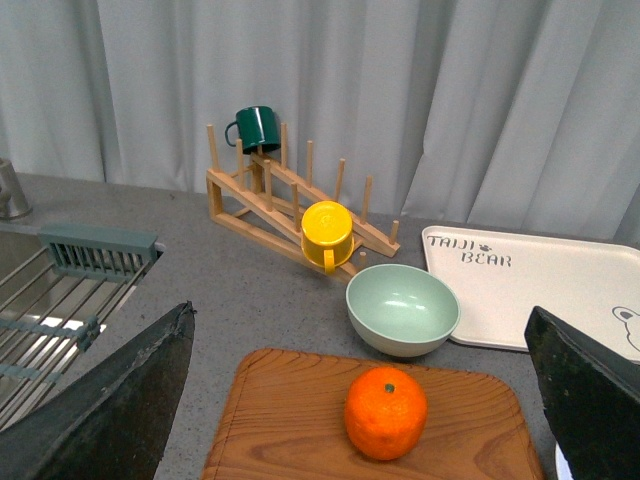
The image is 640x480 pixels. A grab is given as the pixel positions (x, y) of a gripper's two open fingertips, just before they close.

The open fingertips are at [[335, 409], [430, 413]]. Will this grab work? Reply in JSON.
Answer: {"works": true}

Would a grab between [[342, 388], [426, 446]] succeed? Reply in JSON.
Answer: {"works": true}

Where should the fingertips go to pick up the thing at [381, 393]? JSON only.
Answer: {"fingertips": [[336, 397], [433, 432]]}

